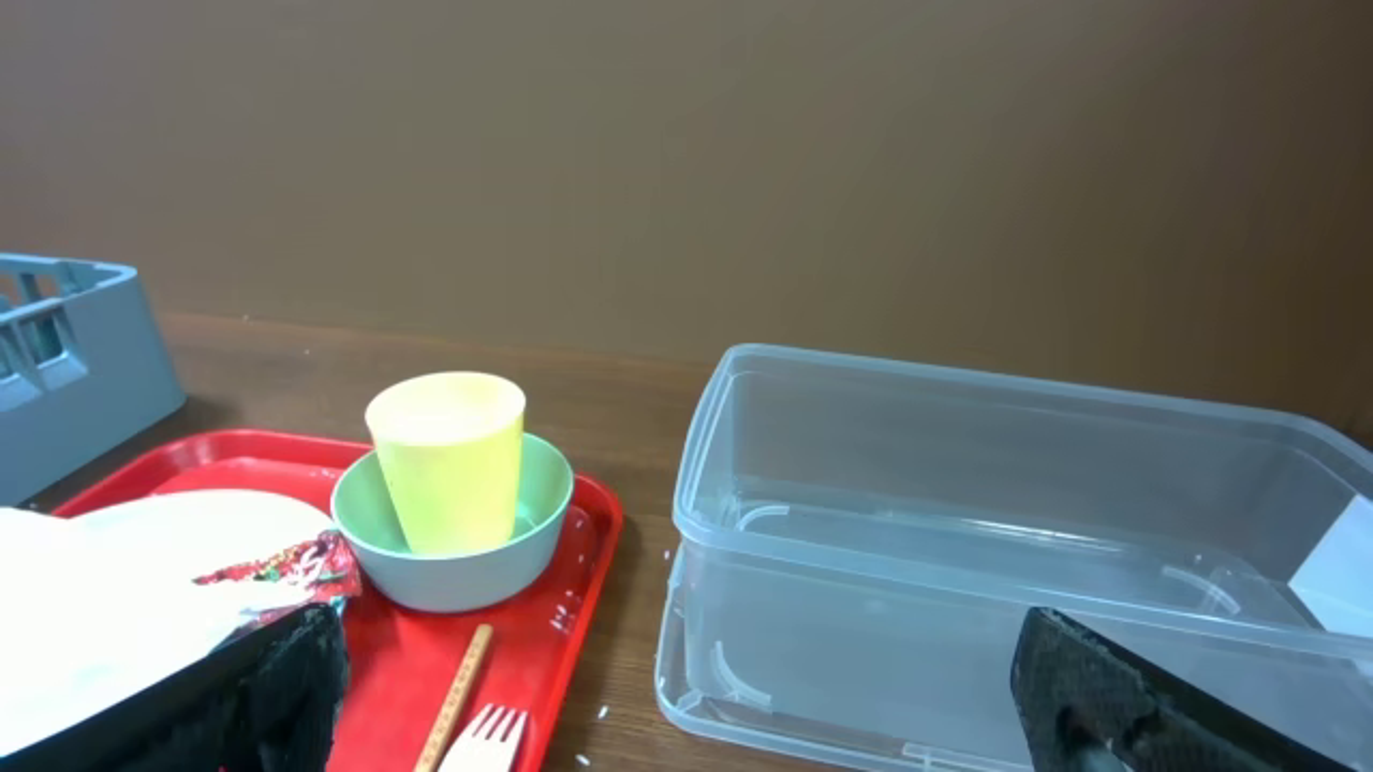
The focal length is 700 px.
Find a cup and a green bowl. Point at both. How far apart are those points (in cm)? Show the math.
Cup: pixel (445, 419), depth ≈ 33.9 cm
Green bowl: pixel (432, 582), depth ≈ 31.7 cm
Difference in the image plane ≈ 7.3 cm
Depth difference = 33.9 - 31.7 = 2.2 cm
Total distance = sqrt(difference in the image plane^2 + depth difference^2) = sqrt(7.3^2 + 2.2^2) = 7.6 cm
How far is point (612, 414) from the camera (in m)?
0.536
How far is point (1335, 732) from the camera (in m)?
0.241
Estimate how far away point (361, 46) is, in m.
0.549
